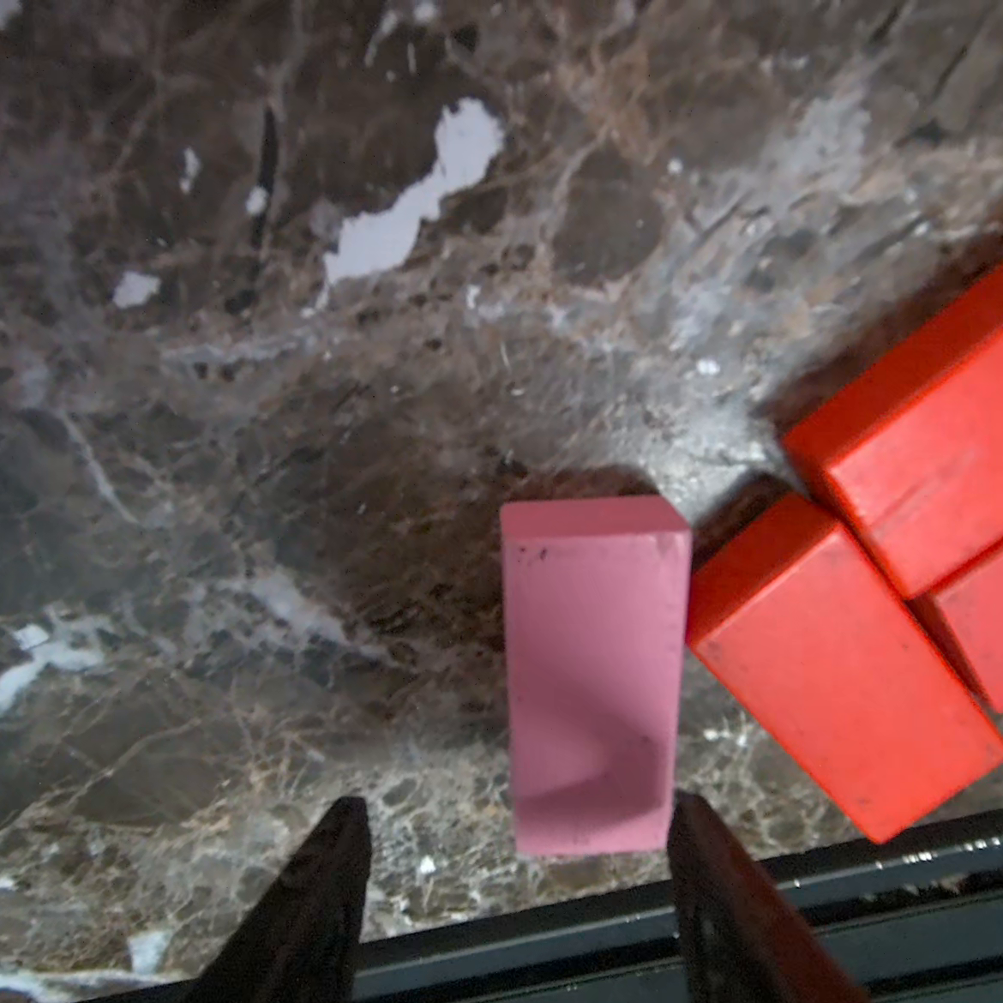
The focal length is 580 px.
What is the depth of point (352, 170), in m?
0.082
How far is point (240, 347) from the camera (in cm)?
8.9
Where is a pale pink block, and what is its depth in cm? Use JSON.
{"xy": [595, 559], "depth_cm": 8.5}
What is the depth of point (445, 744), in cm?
11.6
